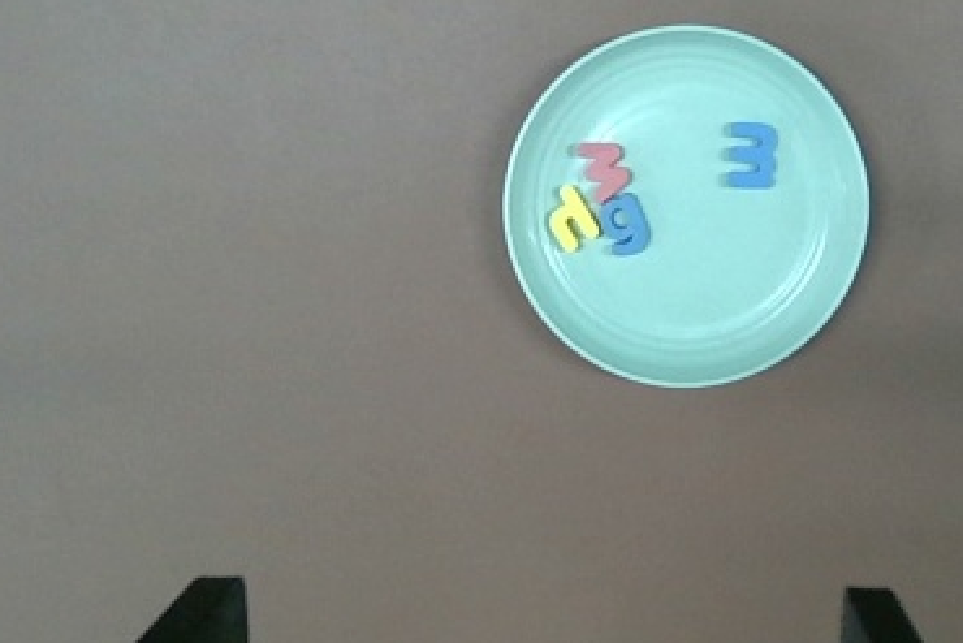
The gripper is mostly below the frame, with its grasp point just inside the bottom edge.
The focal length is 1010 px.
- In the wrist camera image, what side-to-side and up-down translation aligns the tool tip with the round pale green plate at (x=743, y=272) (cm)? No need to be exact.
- 9 centimeters right and 2 centimeters up
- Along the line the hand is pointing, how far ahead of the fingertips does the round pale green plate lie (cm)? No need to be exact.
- ~42 centimeters
